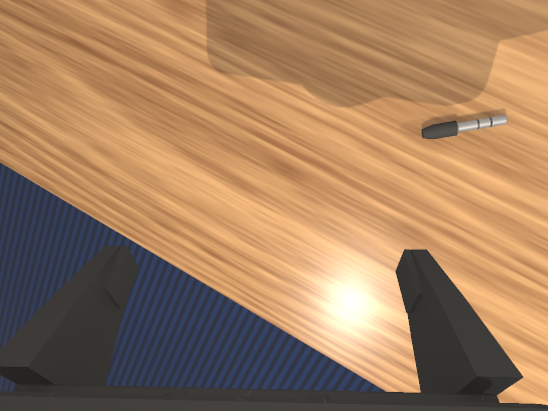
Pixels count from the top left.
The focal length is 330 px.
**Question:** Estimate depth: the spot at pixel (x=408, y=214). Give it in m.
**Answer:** The depth is 0.243 m.

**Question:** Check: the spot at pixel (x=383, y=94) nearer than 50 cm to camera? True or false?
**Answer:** true

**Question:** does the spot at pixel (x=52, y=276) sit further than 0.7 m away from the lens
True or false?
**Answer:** true

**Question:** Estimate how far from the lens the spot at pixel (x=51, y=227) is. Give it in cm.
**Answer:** I'd say 141.9 cm.

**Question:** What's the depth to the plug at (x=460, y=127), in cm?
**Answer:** That's 21.6 cm.

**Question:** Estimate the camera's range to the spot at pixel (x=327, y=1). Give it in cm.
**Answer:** Estimated at 23.1 cm.

